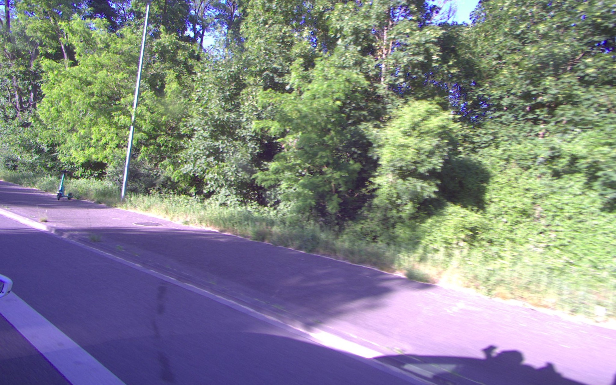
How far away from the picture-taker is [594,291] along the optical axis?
18.1ft

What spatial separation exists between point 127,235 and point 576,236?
1108 centimetres

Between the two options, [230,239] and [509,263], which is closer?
[509,263]

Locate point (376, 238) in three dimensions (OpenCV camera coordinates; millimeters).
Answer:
(1956, 1035, 9192)

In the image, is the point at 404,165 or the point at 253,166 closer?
the point at 404,165

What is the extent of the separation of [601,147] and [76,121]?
20.7 m

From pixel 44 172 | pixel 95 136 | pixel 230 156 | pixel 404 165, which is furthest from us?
pixel 44 172

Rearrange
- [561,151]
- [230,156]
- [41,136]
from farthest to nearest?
[41,136], [230,156], [561,151]

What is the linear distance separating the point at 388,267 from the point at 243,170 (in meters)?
6.91

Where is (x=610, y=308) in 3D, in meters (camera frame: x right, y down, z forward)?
(4.84, 1.67, 5.09)

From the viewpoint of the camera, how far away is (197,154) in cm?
1221

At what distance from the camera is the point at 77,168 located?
19.1 meters

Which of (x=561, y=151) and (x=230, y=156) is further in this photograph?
(x=230, y=156)

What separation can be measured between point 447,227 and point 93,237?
311 inches

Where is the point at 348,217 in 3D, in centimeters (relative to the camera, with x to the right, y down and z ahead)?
(122, 49, 974)

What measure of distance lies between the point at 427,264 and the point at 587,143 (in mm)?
5232

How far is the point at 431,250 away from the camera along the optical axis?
280 inches

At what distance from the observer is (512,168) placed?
9.89 metres

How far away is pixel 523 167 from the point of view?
994cm

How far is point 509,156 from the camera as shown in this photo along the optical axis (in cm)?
986

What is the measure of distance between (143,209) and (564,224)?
1335cm

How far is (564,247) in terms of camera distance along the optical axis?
788 cm

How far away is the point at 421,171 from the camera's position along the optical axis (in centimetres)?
791
